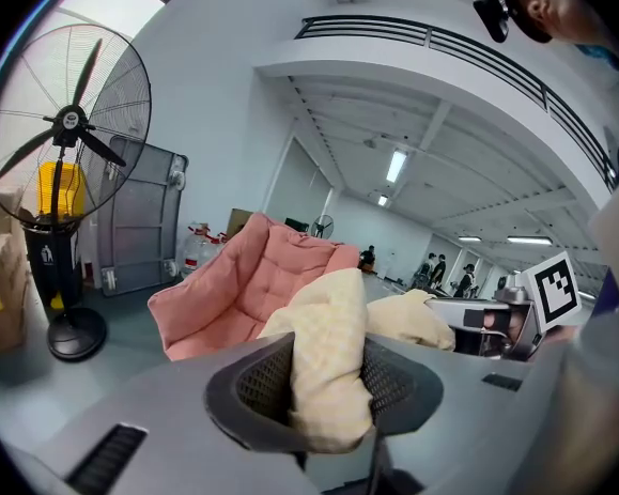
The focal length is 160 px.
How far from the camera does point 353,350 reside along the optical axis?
86 millimetres

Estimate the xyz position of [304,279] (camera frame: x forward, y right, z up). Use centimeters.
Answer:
(85.4, -2.9, -17.2)

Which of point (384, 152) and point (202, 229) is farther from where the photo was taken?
point (384, 152)

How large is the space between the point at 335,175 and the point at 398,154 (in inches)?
122.29

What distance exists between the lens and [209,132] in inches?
52.46

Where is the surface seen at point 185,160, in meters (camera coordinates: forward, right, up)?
(1.145, -1.088, 0.757)

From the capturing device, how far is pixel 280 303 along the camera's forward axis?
0.811 meters

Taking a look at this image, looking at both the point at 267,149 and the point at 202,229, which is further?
the point at 267,149

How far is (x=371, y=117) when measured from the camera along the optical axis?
76.21 inches

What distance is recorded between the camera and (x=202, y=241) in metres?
1.400

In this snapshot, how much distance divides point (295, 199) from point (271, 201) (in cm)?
96.8

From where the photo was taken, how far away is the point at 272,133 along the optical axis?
212.2cm

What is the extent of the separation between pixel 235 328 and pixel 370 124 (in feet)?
9.944

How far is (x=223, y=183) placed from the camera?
1817 mm

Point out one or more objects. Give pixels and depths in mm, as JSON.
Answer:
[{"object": "pink seat", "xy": [246, 287], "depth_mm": 802}]

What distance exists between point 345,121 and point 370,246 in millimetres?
3670

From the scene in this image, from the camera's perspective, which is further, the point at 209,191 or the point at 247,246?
the point at 209,191

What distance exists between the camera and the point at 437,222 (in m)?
4.335
